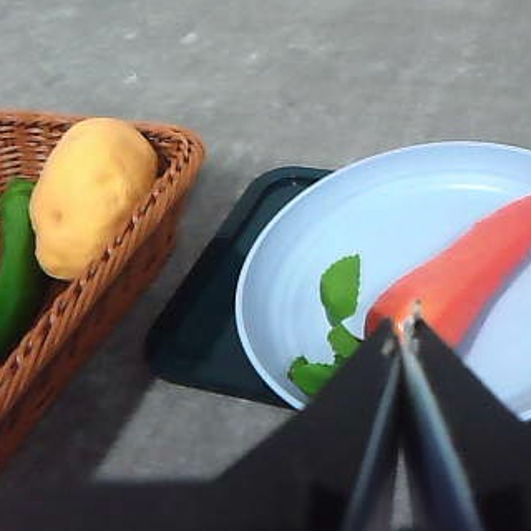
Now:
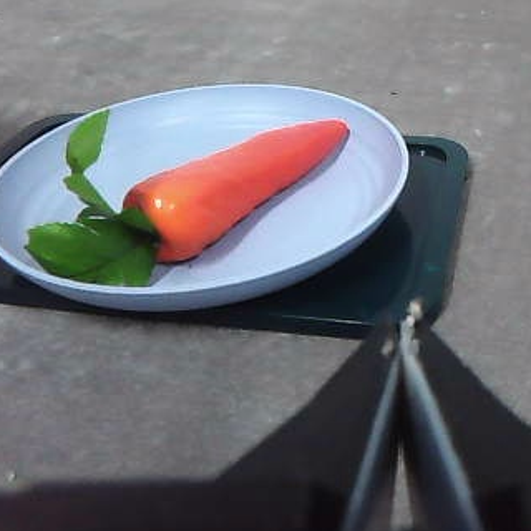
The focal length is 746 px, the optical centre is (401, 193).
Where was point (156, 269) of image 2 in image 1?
hidden
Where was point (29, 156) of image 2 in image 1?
[267, 242]
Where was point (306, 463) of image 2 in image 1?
on the gripper
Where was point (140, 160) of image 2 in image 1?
[361, 232]
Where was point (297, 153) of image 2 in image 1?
[520, 240]
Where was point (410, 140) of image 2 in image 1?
out of view
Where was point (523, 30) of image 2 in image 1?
out of view
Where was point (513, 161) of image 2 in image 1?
out of view
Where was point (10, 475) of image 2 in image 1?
out of view
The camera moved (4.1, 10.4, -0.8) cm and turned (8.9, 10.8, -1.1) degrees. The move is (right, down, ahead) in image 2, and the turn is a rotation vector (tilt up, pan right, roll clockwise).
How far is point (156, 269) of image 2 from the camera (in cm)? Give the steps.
Match in image 1: hidden, so can't triangulate
Depth: about 33.1 cm
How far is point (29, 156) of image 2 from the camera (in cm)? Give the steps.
Match in image 1: (267, 242)
Lens distortion: small
Without the rotation = (267, 242) rotated by (-8.9, -10.8, 1.1) degrees = (107, 363)
Parallax in y = 363 - 156 = 207 px
Pixels from centre = 363 - 193 = 170 px
Depth = (focal length * move down - pixels from centre * move ahead) / parallax = (746 * 10.4 - 170 * (-0.8)) / 207 = (7758.4 - (-136)) / 207 = 7894.4 / 207 = 38.1 cm
